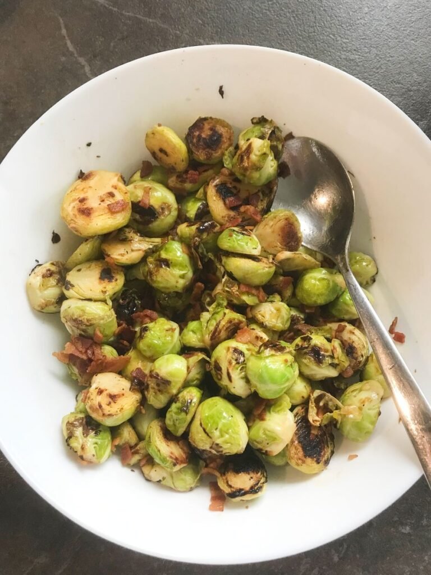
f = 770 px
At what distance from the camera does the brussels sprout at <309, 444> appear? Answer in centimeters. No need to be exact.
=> Looks like 39 centimeters.
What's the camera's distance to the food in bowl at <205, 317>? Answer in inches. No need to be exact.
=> Looks like 16 inches.
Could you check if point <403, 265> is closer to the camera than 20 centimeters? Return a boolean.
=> False
